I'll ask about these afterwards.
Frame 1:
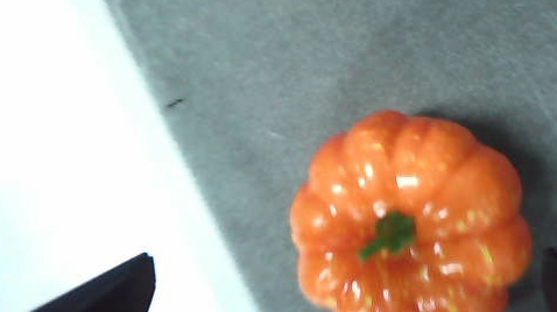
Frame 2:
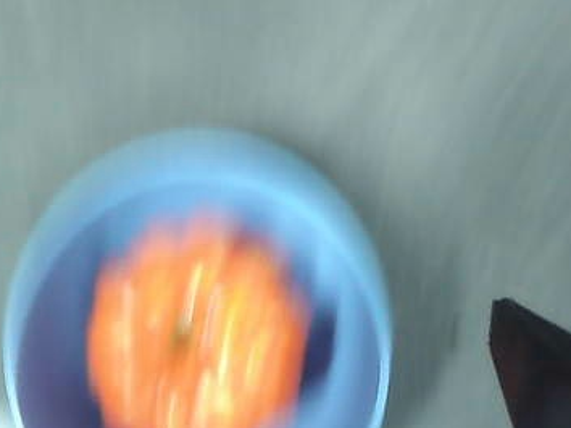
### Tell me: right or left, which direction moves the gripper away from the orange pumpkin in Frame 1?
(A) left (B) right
A

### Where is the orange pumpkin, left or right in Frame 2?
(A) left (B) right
A

